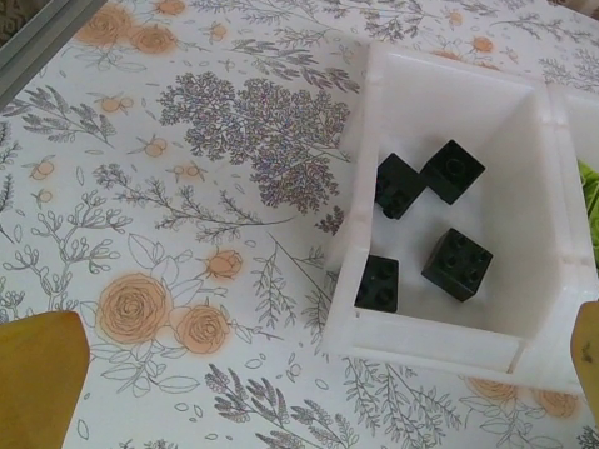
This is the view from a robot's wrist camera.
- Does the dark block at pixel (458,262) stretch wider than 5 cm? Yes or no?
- No.
